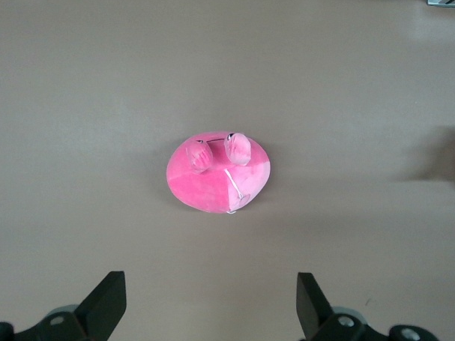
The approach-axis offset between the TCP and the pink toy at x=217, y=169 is 12.2 inches.
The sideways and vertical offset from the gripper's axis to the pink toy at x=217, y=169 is 0.4 inches left and 2.0 inches up.
